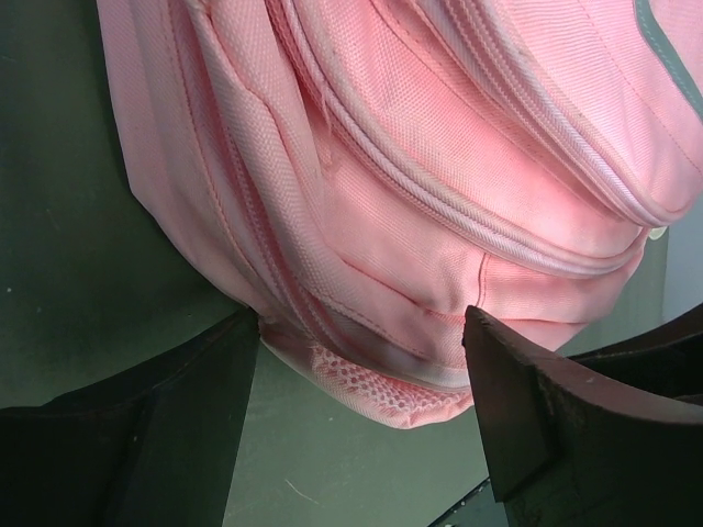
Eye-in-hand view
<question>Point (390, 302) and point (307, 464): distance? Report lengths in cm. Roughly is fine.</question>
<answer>11 cm</answer>
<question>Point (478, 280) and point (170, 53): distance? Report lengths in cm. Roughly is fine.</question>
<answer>12 cm</answer>
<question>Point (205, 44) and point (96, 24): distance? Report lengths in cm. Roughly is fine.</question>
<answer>6 cm</answer>
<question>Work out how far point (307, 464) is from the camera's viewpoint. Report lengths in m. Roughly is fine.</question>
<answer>0.19 m</answer>
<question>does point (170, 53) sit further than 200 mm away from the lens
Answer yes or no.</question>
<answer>No</answer>
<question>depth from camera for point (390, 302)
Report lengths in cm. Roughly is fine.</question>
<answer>13 cm</answer>
